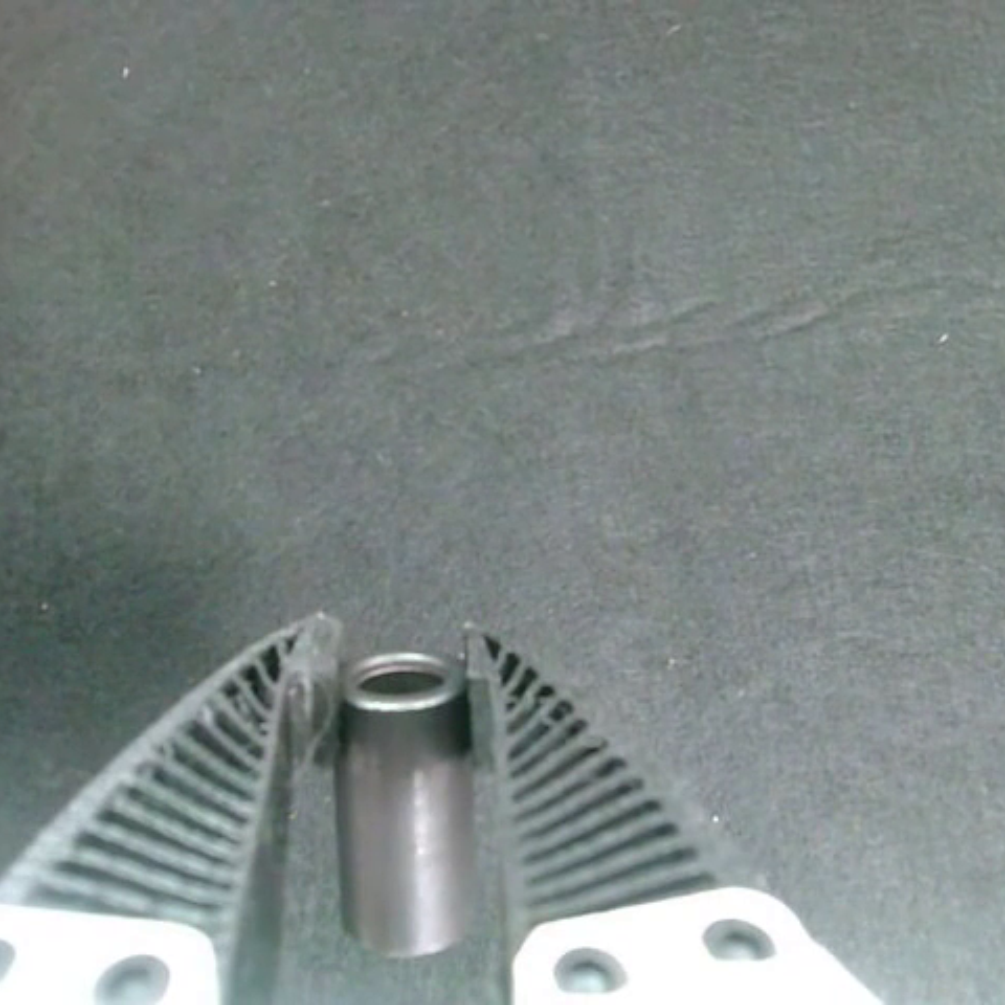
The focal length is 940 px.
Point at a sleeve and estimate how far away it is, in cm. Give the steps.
Position in the image: (396, 796)
Opposite edges: (404, 654), (404, 957)
Apparent size = 957 - 654 = 303 px
Real size ≈ 4.1 cm
Distance from the camera = focal length × real size / apparent size = 940 × 4.1 / 303 = 12.7 cm
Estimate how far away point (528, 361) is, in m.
0.228
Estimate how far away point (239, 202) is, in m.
0.236
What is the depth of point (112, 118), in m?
0.240
